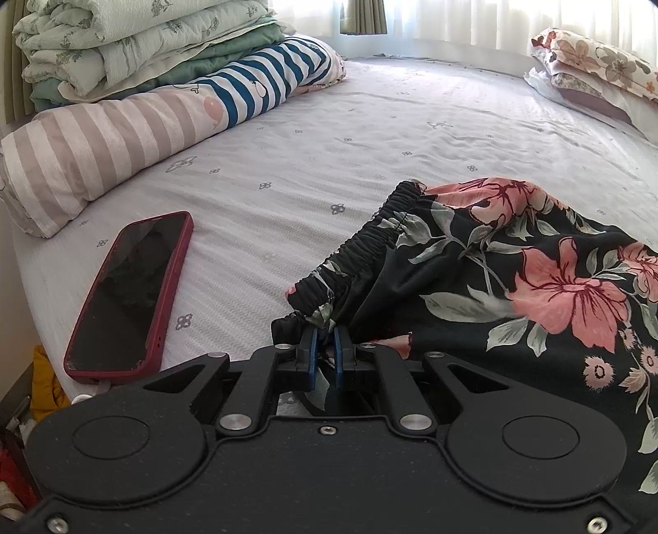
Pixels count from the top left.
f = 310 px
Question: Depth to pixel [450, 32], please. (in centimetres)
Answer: 115.3 cm or so.

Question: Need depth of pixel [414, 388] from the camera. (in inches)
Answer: Roughly 2.9 in.

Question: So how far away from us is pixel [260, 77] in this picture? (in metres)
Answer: Roughly 0.513 m from the viewpoint.

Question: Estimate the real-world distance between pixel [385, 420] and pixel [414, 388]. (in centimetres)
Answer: ~1.6 cm

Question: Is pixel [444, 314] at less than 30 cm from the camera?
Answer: Yes

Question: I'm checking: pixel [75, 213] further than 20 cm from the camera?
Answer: Yes

